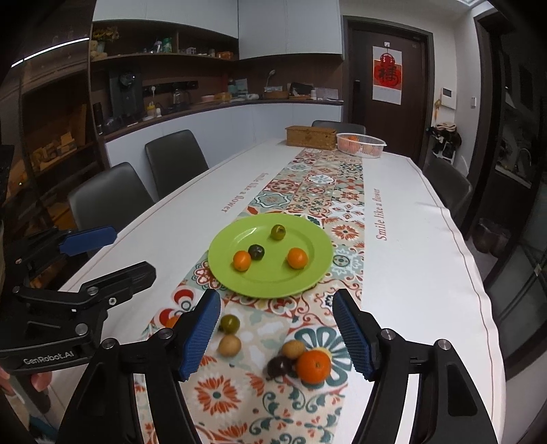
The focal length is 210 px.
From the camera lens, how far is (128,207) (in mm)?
759

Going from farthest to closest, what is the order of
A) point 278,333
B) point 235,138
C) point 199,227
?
point 235,138 > point 199,227 > point 278,333

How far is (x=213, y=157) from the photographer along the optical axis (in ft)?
4.916

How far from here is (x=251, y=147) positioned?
1054mm

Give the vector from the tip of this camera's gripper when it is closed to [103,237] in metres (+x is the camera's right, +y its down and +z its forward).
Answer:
(-0.151, -0.034, 0.007)

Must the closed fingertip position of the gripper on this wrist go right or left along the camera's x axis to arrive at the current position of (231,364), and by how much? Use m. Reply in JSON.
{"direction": "left", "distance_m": 0.057}

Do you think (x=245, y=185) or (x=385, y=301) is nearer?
(x=385, y=301)

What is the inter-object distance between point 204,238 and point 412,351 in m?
0.422

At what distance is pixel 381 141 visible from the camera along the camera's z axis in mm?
927

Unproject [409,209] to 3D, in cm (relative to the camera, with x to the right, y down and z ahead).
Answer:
(37.1, -7.2, 50.6)

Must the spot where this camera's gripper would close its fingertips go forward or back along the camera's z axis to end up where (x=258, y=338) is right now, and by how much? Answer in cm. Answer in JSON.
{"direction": "forward", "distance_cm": 12.3}

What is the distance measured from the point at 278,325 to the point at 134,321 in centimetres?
22.9

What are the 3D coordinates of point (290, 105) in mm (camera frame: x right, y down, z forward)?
(132, -1236, 1739)

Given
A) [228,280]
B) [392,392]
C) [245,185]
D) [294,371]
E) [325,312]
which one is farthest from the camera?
[245,185]

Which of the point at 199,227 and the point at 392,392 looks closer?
the point at 392,392

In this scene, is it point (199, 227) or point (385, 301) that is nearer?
point (385, 301)

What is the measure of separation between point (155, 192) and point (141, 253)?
0.825 metres

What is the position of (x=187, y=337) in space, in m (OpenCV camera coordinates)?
(-0.037, 0.043, 0.075)

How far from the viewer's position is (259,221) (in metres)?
0.439

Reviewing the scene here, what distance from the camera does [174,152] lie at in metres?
1.038

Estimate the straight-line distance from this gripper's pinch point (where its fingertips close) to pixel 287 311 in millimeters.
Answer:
172

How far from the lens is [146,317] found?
0.879 ft

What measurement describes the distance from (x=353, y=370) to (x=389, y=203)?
1.542 ft

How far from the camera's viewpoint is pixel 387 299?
289mm

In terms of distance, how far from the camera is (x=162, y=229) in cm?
46.3

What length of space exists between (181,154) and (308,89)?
150.3 centimetres

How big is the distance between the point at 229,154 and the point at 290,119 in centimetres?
70.0
